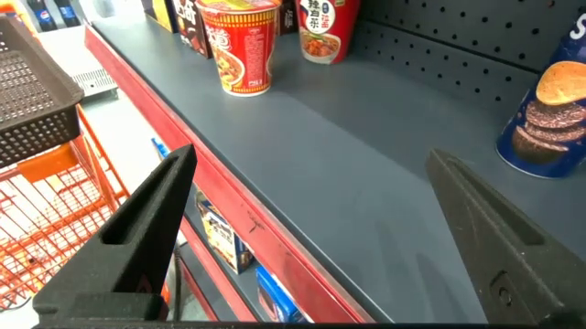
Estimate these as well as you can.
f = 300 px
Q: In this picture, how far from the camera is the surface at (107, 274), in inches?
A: ~2.7 in
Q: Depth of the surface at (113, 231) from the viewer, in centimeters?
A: ~8.1 cm
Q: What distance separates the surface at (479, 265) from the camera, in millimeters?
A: ~90 mm
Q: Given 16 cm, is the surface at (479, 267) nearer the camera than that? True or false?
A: True
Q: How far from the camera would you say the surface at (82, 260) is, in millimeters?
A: ~71 mm
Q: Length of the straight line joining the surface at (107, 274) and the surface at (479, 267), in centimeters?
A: ~10.1 cm
